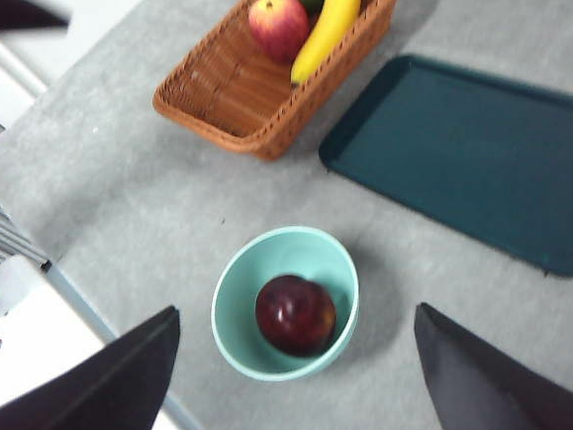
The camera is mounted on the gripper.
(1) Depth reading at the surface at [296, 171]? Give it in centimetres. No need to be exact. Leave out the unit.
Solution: 47
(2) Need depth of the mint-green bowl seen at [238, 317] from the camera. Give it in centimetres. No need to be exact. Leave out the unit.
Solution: 36
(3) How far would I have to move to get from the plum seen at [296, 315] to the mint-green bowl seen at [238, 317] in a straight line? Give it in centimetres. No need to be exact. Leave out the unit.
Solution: 7
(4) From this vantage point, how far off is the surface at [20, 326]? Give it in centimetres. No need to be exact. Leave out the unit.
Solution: 50
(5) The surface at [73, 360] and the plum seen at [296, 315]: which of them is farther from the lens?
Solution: surface at [73, 360]
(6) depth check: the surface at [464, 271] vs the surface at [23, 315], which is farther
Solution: surface at [23, 315]
